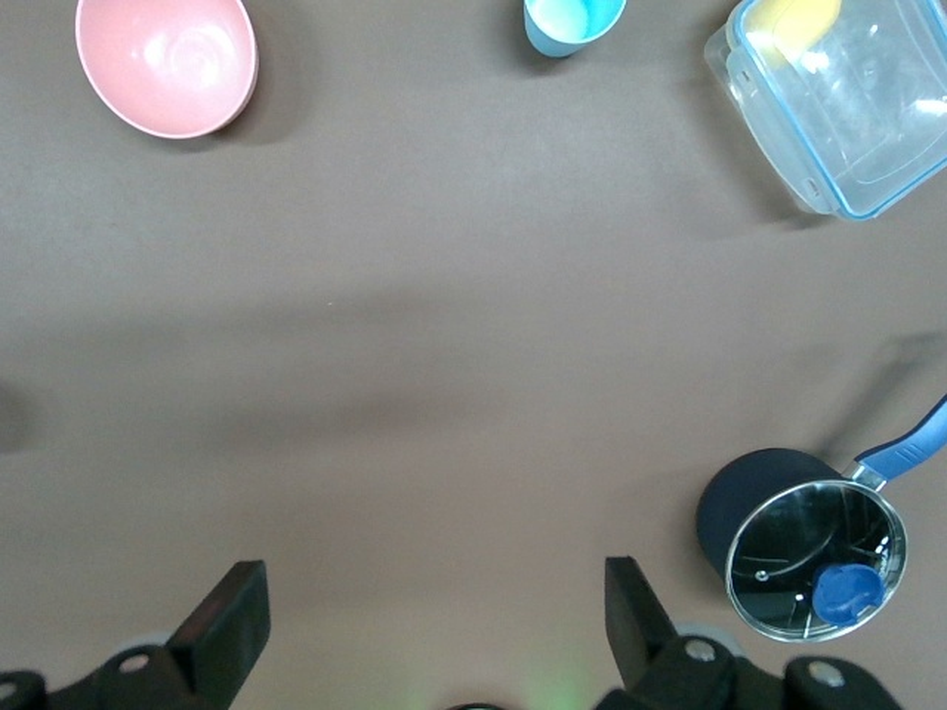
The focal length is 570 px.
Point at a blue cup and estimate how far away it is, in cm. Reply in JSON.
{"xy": [560, 25], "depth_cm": 47.8}
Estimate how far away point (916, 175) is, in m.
0.463
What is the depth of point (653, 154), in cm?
51.7
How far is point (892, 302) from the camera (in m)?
0.555
